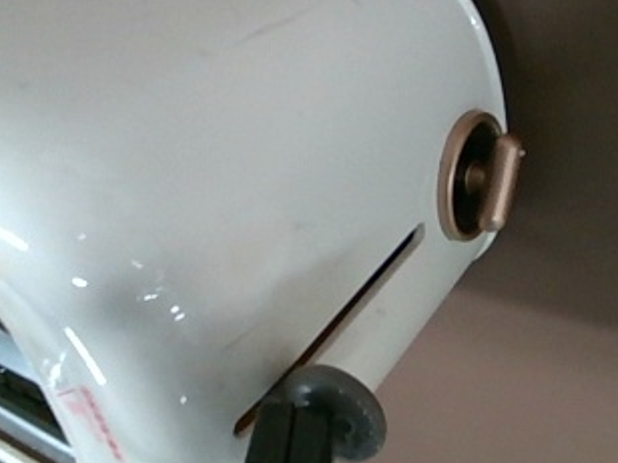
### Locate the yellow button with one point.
No yellow button visible.

